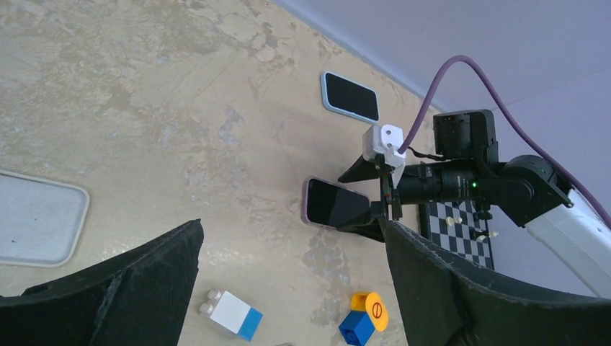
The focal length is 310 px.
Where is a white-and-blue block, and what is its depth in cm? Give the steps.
Pixel: (225, 309)
Edges: (209, 299), (256, 328)
Size in the image = √((256 − 209)² + (328 − 299)²) = 55 px
Real size ≈ 6.4 cm
Distance = focal length × real size ÷ size in the image = 310 × 6.4 ÷ 55 = 36.1 cm
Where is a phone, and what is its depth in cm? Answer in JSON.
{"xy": [349, 99], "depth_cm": 60.3}
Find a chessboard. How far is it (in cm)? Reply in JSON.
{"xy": [455, 237], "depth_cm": 71.5}
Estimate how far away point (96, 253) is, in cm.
30.0
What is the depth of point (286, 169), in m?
0.475
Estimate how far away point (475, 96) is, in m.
0.871
